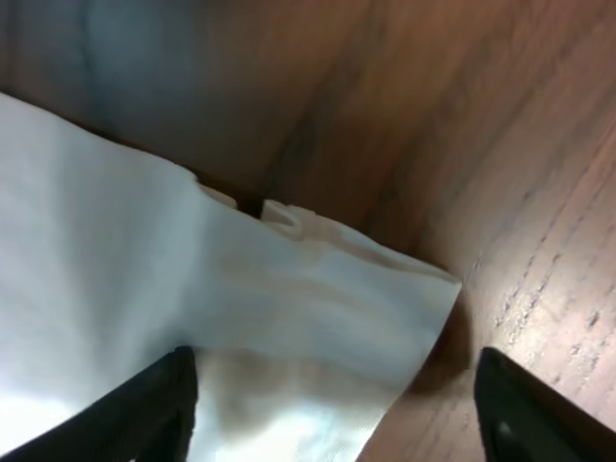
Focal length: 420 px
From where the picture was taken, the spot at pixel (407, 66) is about 8.8 centimeters away.
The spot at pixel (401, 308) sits 9.6 centimeters from the camera.
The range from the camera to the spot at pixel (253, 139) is 9.5 centimeters.
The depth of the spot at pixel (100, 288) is 10.5 centimeters.
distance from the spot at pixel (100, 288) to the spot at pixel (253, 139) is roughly 5.3 centimeters
